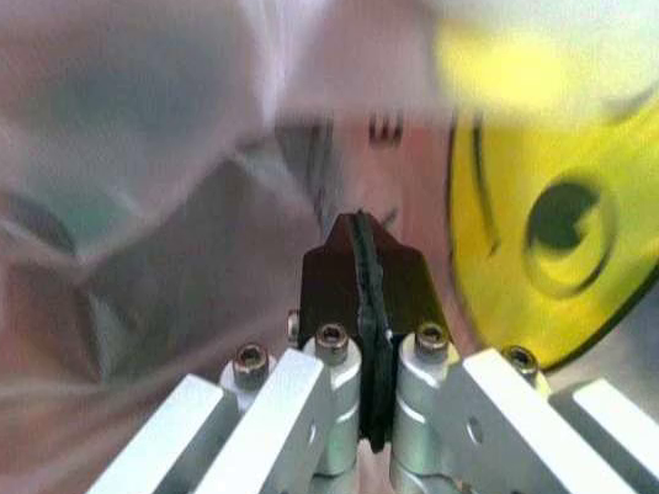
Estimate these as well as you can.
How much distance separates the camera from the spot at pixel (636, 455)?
64 millimeters
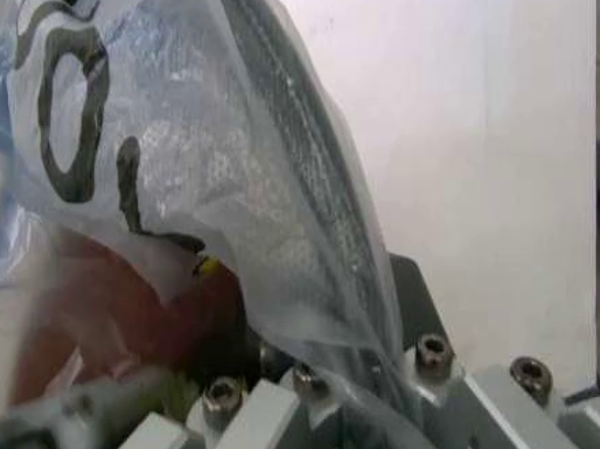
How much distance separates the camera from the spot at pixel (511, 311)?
535 millimeters
